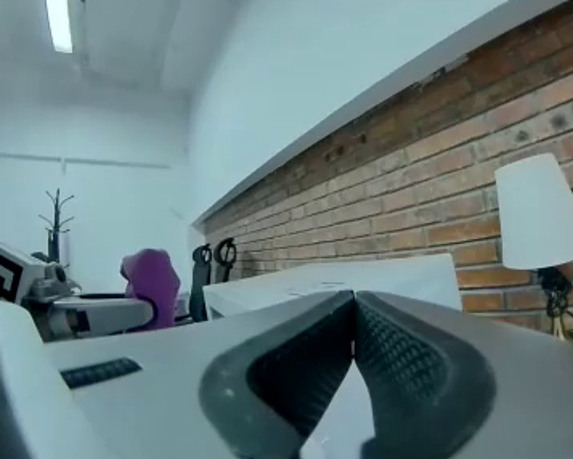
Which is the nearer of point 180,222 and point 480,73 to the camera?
point 480,73

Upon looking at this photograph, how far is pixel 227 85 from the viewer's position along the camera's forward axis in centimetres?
158.7

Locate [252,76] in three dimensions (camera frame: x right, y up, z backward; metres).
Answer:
(-0.221, 0.814, -1.173)

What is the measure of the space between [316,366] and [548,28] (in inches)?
27.71

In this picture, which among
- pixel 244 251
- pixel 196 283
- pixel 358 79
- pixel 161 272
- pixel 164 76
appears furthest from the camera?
pixel 164 76

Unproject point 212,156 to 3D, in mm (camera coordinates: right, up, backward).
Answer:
(-597, 551, -1879)

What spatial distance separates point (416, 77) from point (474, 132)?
20.6 cm

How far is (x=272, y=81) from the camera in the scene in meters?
0.978

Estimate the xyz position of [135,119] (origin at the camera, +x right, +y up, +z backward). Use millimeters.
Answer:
(-1907, 1218, -2672)

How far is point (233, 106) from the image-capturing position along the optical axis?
1.438m

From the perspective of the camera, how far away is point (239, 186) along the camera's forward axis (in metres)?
1.455

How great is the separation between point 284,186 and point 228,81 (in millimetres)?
993

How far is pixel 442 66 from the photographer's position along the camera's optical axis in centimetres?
41.4

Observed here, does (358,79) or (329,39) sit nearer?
(358,79)

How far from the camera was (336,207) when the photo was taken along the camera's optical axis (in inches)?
34.86

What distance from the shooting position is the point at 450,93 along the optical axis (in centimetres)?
44.8

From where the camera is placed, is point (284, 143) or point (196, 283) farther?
point (196, 283)

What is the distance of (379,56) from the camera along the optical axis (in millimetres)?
473

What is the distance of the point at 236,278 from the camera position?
1.989 m

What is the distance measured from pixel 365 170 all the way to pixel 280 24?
851 mm

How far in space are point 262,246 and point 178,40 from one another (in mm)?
2203

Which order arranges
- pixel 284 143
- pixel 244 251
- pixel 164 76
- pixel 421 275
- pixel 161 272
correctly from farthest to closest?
pixel 164 76 → pixel 244 251 → pixel 284 143 → pixel 421 275 → pixel 161 272

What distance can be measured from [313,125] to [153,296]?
0.666 m
